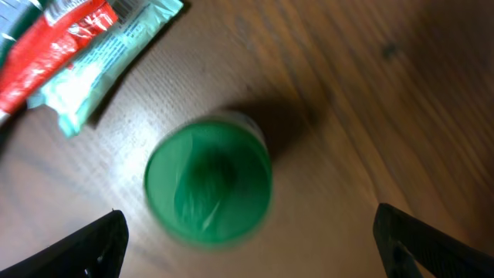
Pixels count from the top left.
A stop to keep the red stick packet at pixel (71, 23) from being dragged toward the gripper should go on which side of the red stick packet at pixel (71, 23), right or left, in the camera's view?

right

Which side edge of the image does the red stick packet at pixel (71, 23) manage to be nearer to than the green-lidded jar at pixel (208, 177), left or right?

left

